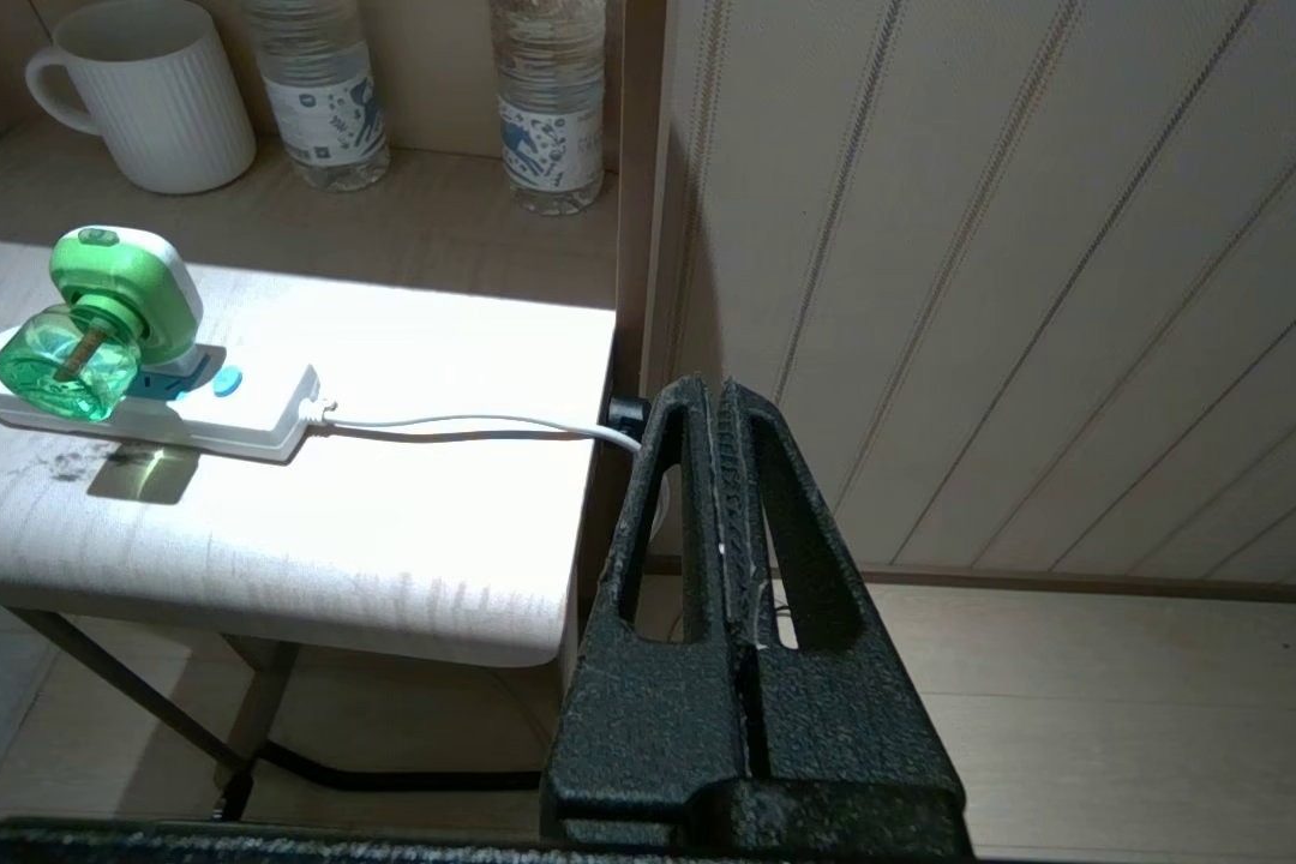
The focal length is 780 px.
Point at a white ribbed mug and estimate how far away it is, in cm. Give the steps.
Pixel: (135, 49)
Edge pixels: (69, 126), (229, 68)
Size in the image = sqrt((229 - 69)^2 + (126 - 68)^2) = 170 px
True size: about 11.5 cm
Distance from the camera = focal length * true size / size in the image = 780 * 11.5 / 170 = 52.8 cm
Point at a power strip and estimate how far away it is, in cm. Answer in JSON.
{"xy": [246, 424], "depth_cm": 37.2}
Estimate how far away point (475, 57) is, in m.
0.521
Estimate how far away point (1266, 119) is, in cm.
55.2
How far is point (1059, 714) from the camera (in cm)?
102.8
